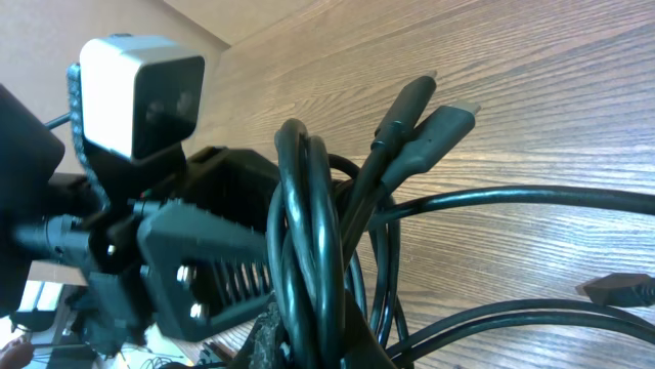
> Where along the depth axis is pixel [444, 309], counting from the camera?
Depth: 13.9 in.
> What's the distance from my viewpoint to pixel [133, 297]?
About 5.4 in from the camera.
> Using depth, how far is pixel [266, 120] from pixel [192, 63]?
Around 23.7 in.
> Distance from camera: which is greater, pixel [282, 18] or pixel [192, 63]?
I think pixel [282, 18].
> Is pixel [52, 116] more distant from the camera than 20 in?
Yes
